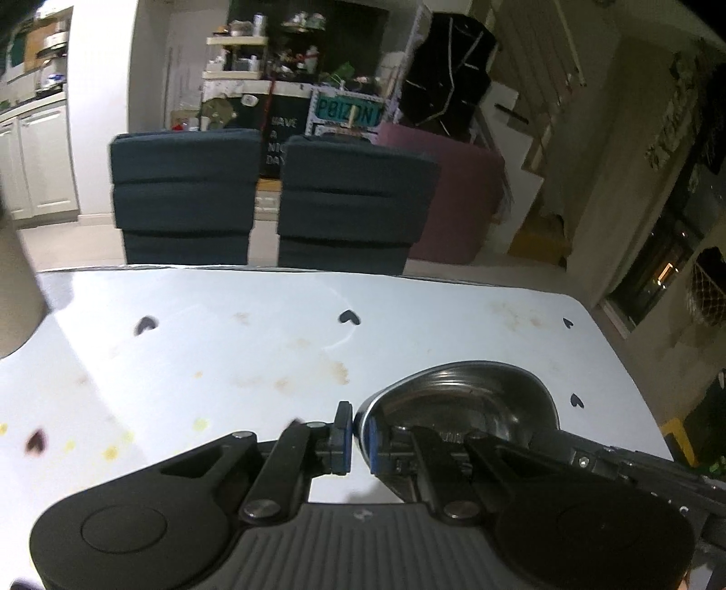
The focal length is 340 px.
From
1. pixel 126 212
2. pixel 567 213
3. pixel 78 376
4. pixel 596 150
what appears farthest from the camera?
pixel 567 213

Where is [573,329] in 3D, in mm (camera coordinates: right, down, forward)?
(414, -6, 573)

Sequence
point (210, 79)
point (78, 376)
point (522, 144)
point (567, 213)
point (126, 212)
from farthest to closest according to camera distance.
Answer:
point (567, 213) → point (522, 144) → point (210, 79) → point (126, 212) → point (78, 376)

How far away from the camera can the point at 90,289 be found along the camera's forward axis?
1.255ft

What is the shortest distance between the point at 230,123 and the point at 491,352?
1869 mm

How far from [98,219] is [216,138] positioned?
1.760 m

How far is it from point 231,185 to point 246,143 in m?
0.113

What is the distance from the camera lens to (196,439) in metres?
0.296

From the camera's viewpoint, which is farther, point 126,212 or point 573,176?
point 573,176

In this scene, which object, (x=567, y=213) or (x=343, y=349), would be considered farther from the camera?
(x=567, y=213)

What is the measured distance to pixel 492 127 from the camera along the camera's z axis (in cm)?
167.3

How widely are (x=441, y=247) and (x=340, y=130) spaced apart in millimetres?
944

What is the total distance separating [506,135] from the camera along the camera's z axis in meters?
1.722

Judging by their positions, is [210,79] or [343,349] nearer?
[343,349]

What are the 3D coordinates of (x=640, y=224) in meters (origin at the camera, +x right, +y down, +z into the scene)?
(2.133, -0.828, 1.841)

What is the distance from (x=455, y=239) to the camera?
205.1 cm

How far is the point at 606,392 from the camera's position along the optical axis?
47.2cm

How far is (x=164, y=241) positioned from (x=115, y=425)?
65.9cm

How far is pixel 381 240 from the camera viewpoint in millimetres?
889

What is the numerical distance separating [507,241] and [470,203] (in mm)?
737

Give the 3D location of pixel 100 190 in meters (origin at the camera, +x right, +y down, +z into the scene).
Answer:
(-1.640, -0.886, 1.506)

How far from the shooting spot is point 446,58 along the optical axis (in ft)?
4.322

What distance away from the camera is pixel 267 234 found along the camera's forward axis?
5.832ft
